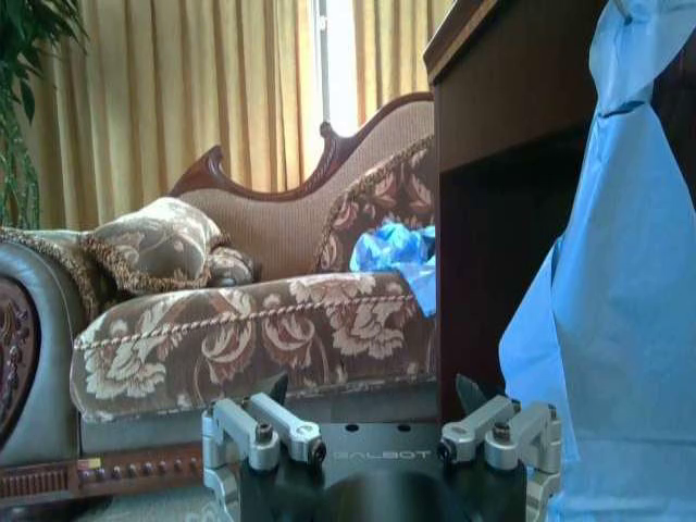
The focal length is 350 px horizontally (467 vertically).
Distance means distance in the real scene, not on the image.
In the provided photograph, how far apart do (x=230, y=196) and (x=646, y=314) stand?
1.770 m

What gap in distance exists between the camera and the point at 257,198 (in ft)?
5.895

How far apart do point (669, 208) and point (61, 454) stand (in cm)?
126.5

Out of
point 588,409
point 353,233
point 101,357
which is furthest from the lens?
point 353,233

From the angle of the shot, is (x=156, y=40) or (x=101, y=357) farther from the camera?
(x=156, y=40)

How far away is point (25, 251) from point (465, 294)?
1.078 metres

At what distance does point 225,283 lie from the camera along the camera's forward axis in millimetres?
1355

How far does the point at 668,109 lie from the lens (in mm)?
227

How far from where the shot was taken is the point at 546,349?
0.253 metres

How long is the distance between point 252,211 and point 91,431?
39.80 inches

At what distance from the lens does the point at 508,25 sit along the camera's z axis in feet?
1.316

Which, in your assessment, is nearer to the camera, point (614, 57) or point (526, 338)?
point (614, 57)

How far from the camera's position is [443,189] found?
606 mm

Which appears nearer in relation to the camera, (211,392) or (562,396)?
(562,396)

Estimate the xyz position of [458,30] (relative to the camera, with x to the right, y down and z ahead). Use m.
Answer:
(0.161, -0.266, 0.529)

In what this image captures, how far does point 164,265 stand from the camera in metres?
1.038

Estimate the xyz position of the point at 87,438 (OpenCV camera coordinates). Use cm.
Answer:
(-70.8, 34.6, 93.8)

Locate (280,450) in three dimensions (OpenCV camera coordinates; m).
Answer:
(-0.029, 0.056, 0.142)

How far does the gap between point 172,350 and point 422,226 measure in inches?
41.71

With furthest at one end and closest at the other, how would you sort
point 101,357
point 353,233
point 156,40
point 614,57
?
1. point 156,40
2. point 353,233
3. point 101,357
4. point 614,57

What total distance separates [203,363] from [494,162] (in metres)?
0.757

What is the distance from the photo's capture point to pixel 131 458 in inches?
37.13

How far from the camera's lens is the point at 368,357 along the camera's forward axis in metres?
0.914
